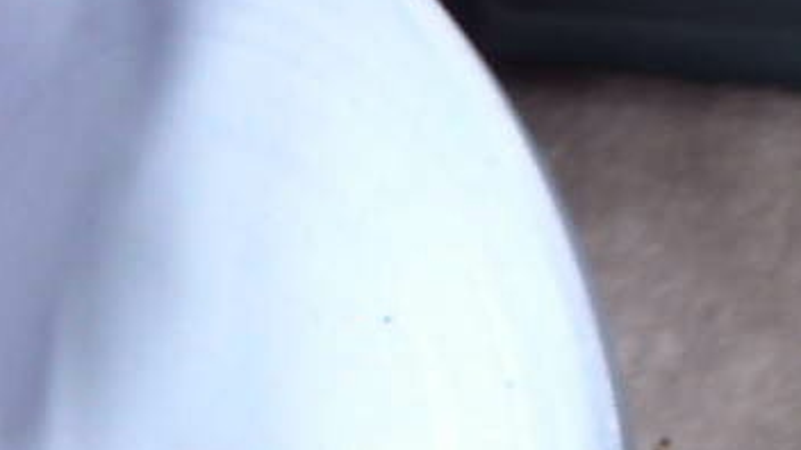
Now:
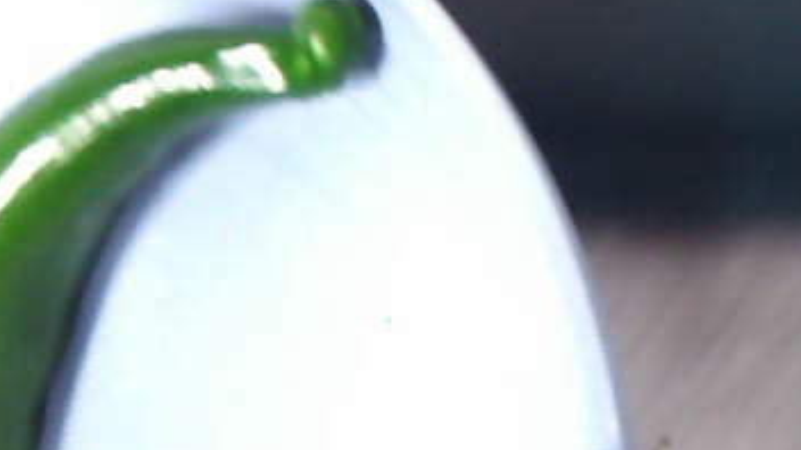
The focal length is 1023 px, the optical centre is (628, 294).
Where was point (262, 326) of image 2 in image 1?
[426, 94]
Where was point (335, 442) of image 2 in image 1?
[501, 234]
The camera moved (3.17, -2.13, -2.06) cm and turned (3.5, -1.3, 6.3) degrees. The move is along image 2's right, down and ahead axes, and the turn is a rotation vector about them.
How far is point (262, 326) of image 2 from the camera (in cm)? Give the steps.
Match in image 1: (426, 94)
Lens distortion: small
Without the rotation = (426, 94) rotated by (-3.5, 1.3, -6.3) degrees = (435, 180)
Parallax in x = 435 - 262 = 173 px
Pixels from centre = 435 - 628 = -193 px
Depth = (focal length * move right - pixels from centre * move ahead) / parallax = (1023 * 3.17 - (-193) * (-2.06)) / 173 = (3242.91 - 397.58) / 173 = 2845.33 / 173 = 16.4 cm
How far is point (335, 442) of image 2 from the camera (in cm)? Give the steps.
Match in image 1: (501, 234)
Lens distortion: small
Without the rotation = (501, 234) rotated by (-3.5, 1.3, -6.3) degrees = (522, 309)
Parallax in x = 522 - 335 = 187 px
Pixels from centre = 522 - 628 = -106 px
Depth = (focal length * move right - pixels from centre * move ahead) / parallax = (1023 * 3.17 - (-106) * (-2.06)) / 187 = (3242.91 - 218.36) / 187 = 3024.55 / 187 = 16.2 cm
